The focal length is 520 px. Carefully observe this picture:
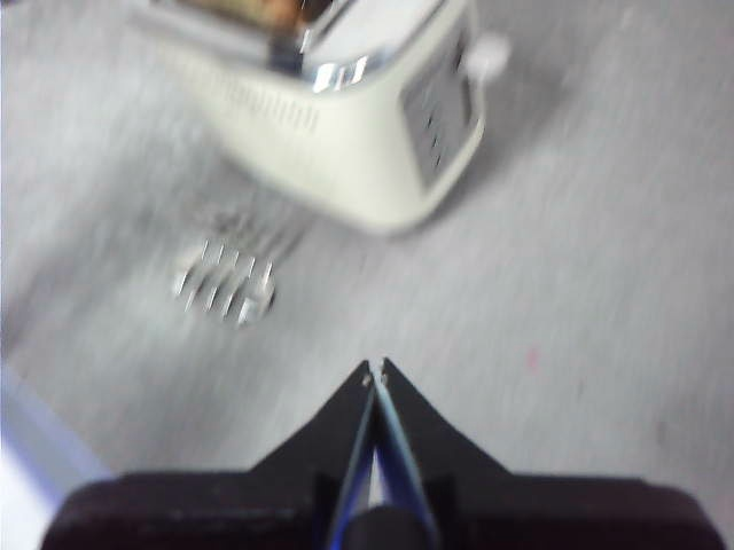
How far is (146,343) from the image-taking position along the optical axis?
45.9 cm

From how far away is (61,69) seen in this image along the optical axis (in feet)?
2.211

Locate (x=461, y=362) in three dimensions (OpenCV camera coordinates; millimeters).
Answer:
(64, 67, 385)

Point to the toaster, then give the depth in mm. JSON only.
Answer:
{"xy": [344, 126], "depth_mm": 320}

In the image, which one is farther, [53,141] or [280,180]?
[53,141]

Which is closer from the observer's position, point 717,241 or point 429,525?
point 429,525

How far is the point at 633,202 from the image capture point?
1.337 ft

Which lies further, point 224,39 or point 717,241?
point 717,241

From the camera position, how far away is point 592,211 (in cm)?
41.3

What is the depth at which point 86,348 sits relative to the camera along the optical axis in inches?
18.57

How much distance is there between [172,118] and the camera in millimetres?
582

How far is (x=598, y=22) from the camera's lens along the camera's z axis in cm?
49.6

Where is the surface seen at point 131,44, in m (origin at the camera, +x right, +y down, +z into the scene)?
(-0.311, -0.292, 0.661)

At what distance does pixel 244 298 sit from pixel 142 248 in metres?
0.134

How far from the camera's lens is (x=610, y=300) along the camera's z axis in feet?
1.242

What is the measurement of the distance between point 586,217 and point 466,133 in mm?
116

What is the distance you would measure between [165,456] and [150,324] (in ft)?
0.393

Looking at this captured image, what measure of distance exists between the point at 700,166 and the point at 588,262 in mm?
120
